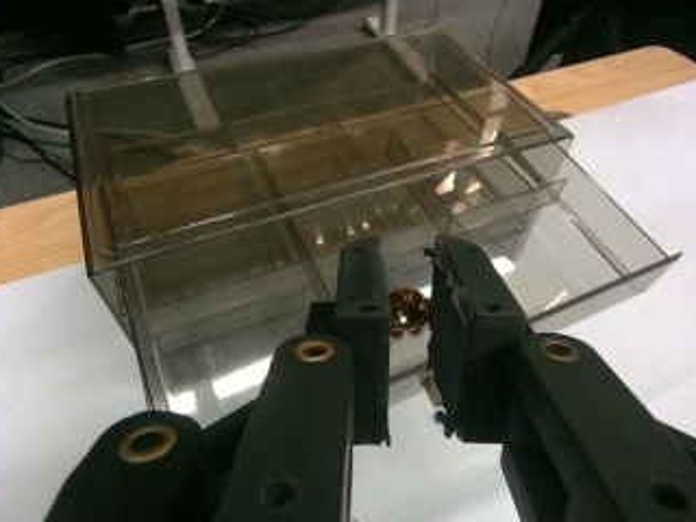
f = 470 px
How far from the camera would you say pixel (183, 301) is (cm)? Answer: 20 cm.
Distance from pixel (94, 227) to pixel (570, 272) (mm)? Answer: 284 mm.
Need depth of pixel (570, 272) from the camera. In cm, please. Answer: 32 cm.
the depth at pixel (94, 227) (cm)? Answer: 19 cm.
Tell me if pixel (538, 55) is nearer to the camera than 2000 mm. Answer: Yes.
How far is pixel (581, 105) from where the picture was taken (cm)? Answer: 48 cm.
